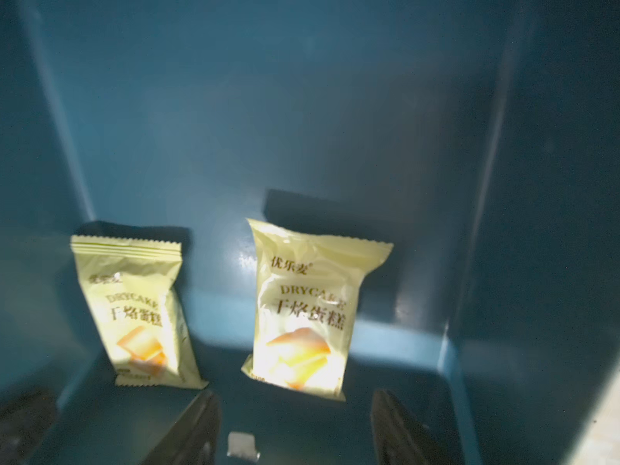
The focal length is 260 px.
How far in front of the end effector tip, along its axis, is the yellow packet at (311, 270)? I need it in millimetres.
27 mm
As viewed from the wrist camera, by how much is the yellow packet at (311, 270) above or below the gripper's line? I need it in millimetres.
31 mm up
